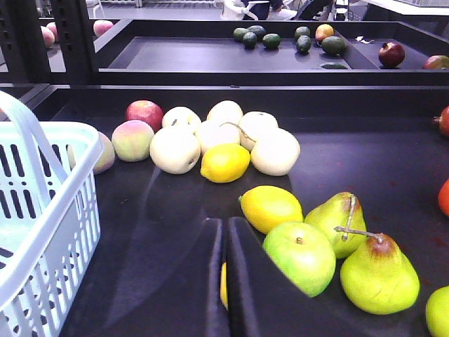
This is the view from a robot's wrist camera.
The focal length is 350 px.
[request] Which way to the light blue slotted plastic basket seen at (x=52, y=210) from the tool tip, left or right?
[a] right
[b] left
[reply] [b]
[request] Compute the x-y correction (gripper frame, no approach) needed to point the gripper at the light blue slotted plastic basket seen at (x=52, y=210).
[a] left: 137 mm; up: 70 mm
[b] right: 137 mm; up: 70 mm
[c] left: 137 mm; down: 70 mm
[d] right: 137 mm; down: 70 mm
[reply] [c]
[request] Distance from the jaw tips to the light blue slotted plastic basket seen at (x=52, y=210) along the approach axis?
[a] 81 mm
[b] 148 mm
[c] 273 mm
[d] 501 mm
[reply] [b]
